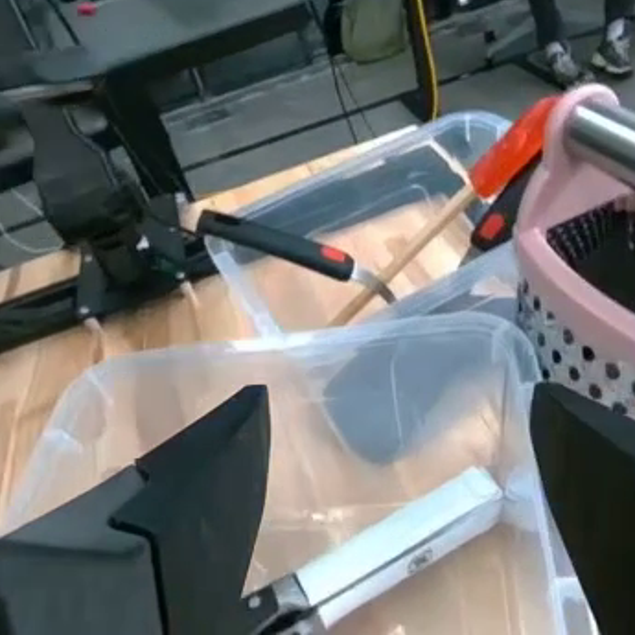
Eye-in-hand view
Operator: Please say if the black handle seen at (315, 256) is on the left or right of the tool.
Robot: Left.
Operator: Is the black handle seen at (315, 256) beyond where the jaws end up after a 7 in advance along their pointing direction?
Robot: Yes.
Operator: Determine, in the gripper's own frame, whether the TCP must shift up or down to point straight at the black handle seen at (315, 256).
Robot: Down.
